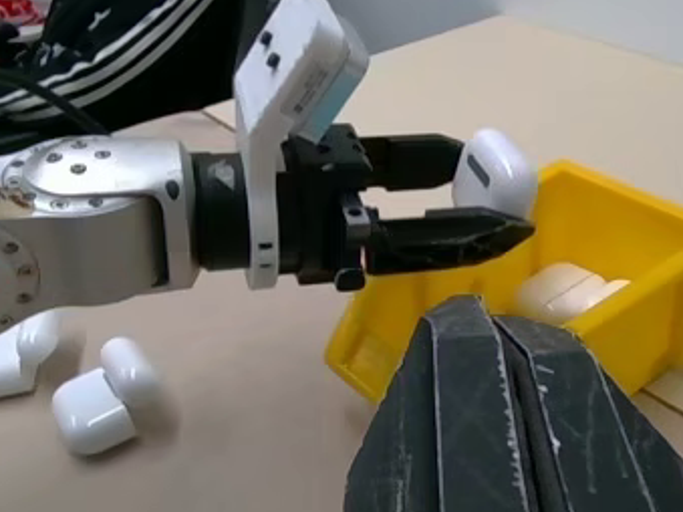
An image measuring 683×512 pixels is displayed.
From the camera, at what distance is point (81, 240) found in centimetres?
29.7

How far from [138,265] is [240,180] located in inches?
2.00

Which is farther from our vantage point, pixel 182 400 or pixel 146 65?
pixel 146 65

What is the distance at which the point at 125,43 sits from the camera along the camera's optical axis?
112.6 cm

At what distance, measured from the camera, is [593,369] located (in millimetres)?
73

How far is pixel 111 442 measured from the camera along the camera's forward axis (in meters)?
0.386

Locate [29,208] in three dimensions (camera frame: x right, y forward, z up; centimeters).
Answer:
(-10.8, 29.0, 1.6)

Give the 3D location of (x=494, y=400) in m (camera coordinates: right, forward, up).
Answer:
(0.013, 0.068, -0.013)

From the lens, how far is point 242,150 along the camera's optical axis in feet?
1.000

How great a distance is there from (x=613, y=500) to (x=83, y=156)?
0.927ft

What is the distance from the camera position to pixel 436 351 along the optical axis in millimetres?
74

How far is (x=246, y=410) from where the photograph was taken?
0.407 metres

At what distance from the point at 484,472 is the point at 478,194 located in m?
0.284

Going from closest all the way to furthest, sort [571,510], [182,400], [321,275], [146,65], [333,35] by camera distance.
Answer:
[571,510] → [333,35] → [321,275] → [182,400] → [146,65]

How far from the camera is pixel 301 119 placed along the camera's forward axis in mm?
290

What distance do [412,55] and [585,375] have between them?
0.853m

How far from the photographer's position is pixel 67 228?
293 mm

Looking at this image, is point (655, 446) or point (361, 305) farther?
point (361, 305)

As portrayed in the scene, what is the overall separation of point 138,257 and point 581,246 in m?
0.238

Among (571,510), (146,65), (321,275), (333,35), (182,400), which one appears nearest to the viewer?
(571,510)

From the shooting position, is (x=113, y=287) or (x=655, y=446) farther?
(x=113, y=287)

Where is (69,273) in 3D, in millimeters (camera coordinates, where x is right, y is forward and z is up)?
(-98, 302, -6)

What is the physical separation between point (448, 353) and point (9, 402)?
42.0 centimetres
